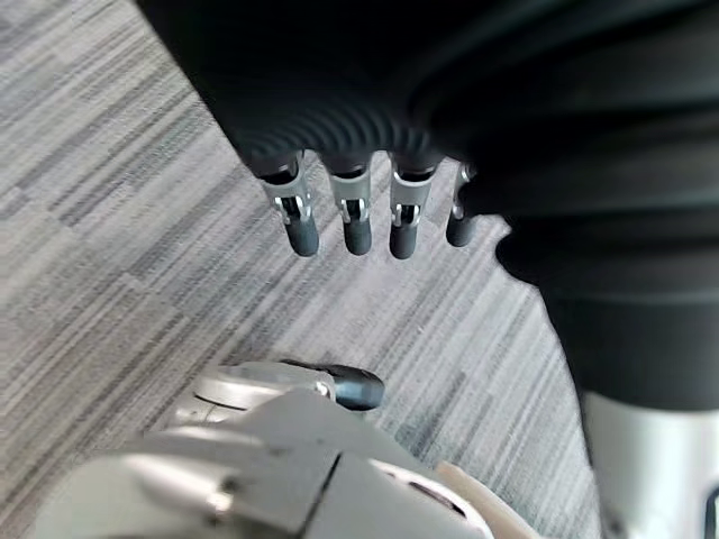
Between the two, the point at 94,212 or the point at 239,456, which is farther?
the point at 94,212

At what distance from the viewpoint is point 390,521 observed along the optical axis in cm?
11.5

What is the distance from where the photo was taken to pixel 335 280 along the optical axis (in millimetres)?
559

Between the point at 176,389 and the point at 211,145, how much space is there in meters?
0.373

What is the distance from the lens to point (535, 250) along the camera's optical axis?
0.205 ft

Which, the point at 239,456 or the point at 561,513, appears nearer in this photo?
the point at 239,456

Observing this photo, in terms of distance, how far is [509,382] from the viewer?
23.61 inches

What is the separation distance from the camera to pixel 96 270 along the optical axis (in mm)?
480

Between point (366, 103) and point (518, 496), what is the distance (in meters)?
0.681

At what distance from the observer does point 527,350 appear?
0.617 meters

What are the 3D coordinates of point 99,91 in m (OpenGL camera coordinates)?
(-0.408, 0.285, -0.514)

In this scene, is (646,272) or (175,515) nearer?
(646,272)

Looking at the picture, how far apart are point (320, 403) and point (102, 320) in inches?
16.93

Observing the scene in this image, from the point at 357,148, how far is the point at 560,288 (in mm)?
52

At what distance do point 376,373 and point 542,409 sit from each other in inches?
12.07

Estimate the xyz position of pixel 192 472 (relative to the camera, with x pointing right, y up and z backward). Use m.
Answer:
(-0.061, -0.066, -0.117)

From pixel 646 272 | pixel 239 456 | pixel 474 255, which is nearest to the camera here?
pixel 646 272

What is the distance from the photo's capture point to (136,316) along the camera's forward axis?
1.584 feet

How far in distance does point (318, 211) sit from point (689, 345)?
547 mm

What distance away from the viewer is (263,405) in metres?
0.193

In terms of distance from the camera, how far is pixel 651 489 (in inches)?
2.61

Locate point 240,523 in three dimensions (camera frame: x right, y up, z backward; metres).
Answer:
(-0.039, -0.074, -0.103)

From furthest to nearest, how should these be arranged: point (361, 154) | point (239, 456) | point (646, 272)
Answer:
point (239, 456), point (361, 154), point (646, 272)
